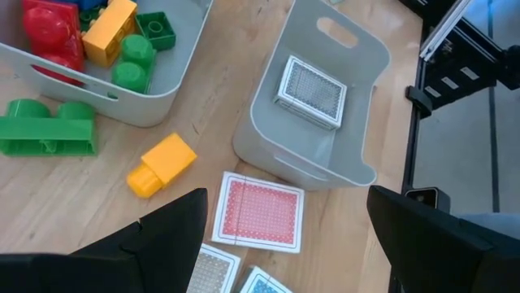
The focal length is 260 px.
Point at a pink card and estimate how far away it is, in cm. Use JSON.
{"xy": [258, 216], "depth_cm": 25.7}
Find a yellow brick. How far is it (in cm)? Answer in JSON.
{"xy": [114, 24], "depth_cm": 24.1}
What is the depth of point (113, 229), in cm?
22.1
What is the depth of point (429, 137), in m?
1.79
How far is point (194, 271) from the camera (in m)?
0.22
